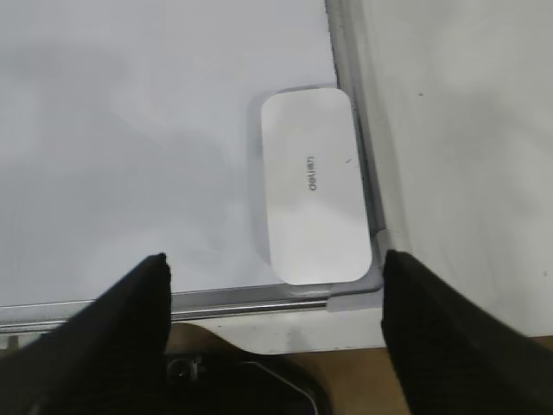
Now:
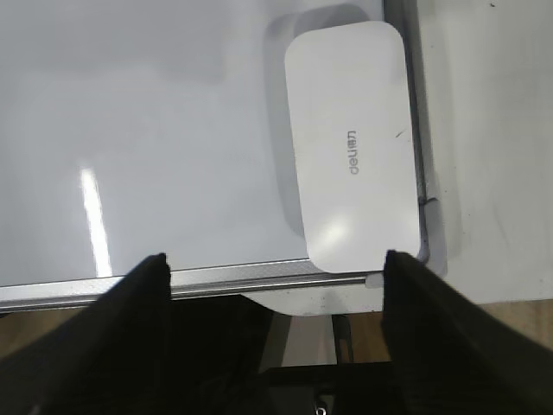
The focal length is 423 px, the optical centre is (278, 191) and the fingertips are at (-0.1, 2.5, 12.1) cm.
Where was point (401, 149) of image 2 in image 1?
[350, 173]
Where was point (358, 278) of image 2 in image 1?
[319, 302]
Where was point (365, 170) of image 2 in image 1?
[322, 189]
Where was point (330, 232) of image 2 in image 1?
[294, 248]
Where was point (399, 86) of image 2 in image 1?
[346, 123]
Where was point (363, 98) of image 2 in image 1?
[319, 131]
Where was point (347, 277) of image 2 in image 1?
[310, 301]
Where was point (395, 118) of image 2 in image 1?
[344, 148]
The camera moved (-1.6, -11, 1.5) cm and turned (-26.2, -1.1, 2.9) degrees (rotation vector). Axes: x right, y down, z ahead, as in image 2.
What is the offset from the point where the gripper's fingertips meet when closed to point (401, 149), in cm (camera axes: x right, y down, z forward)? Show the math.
In image 1: (350, 173)
Lens distortion: small
Without the rotation = (350, 173) rotated by (26.2, 1.1, -2.9) degrees = (363, -45)
Shift in y = -45 - 149 = -194 px
Pixels from centre = -45 - 191 = -236 px
Depth = (focal length * move down - pixels from centre * move ahead) / shift = (423 * (-11) - (-236) * 1.5) / (-194) = (-4653 - (-354)) / (-194) = -4299 / (-194) = 22.2 cm
Right of the camera = (x - centre x) * depth / focal length = (401 - 278) * 22.2 / 423 = 6.5 cm
Down from the camera = (y - centre y) * depth / focal length = (149 - 191) * 22.2 / 423 = -2.2 cm
Offset = (right, down, depth) - fingertips = (6.5, -2.2, 22.2) - (-0.1, 2.5, 12.1) = (6.6, -4.7, 10.1) cm
Between the fingers? no
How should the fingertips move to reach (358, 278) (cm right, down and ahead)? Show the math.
In image 1: (319, 302)
Lens distortion: small
Without the rotation = (319, 302) rotated by (26.2, 1.1, -2.9) degrees = (327, 103)
Shift in y = 103 - 278 = -175 px
Pixels from centre = 103 - 191 = -88 px
Depth = (focal length * move down - pixels from centre * move ahead) / shift = (423 * (-11) - (-88) * 1.5) / (-175) = (-4653 - (-132)) / (-175) = -4521 / (-175) = 25.8 cm
Right of the camera = (x - centre x) * depth / focal length = (358 - 278) * 25.8 / 423 = 4.9 cm
Down from the camera = (y - centre y) * depth / focal length = (278 - 191) * 25.8 / 423 = 5.3 cm
Offset = (right, down, depth) - fingertips = (4.9, 5.3, 25.8) - (-0.1, 2.5, 12.1) = (5.0, 2.8, 13.7) cm
Between the fingers? no
